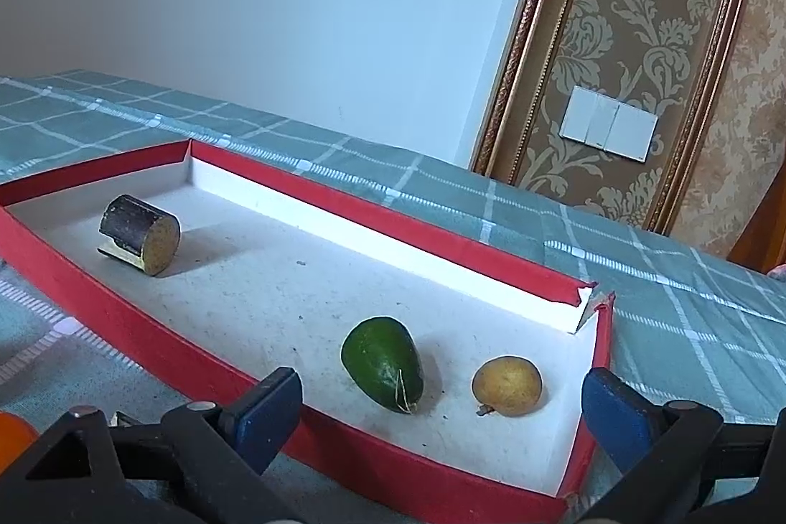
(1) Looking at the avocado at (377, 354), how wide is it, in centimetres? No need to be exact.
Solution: about 3cm
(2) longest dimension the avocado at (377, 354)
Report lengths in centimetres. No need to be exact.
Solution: about 4cm
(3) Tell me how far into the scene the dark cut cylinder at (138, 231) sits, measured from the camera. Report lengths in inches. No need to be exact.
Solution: about 9in
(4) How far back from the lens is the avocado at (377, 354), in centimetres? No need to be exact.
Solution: about 22cm
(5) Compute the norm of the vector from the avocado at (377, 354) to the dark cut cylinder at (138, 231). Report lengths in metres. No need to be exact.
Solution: about 0.13m
